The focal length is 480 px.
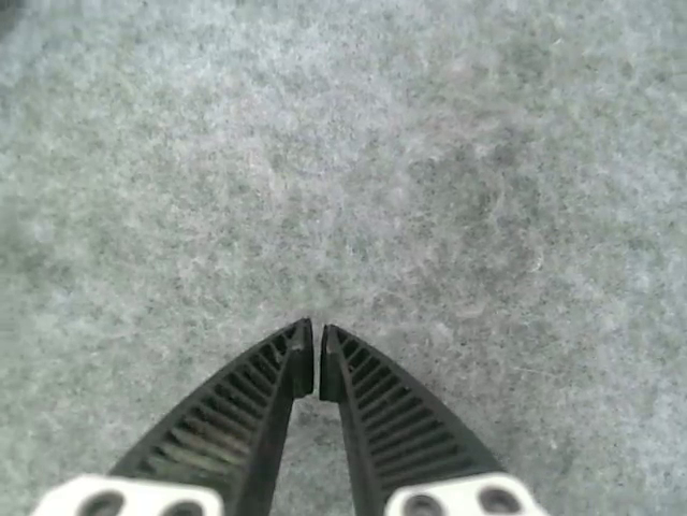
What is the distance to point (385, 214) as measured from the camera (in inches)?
5.58

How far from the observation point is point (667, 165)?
5.96 inches

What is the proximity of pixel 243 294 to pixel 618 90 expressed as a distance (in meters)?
0.131

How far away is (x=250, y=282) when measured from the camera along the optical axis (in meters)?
0.136

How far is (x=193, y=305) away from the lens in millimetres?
134

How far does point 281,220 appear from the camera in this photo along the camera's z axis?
0.456 feet

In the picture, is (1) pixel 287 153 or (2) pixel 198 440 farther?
(1) pixel 287 153

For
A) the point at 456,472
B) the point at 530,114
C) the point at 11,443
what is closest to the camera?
the point at 456,472

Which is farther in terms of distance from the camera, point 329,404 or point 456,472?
point 329,404

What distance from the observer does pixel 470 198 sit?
0.144 m

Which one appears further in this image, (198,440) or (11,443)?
(11,443)

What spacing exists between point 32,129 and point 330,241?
8.8cm

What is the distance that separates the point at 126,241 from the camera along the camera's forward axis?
0.135 m

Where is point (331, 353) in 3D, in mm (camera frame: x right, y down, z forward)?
(-6, 23, 117)

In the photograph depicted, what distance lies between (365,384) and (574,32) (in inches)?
4.99

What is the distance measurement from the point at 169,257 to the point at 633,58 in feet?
0.506

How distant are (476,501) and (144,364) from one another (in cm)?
9.6

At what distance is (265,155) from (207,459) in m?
0.087

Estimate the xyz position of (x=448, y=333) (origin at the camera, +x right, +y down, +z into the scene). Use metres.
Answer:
(0.027, 0.022, 0.140)

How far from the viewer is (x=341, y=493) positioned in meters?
0.133

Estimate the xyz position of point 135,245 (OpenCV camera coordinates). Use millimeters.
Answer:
(-61, -4, 135)

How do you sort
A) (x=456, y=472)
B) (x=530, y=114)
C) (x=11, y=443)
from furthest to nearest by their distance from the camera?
(x=530, y=114), (x=11, y=443), (x=456, y=472)

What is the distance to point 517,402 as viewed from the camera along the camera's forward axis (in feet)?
0.462
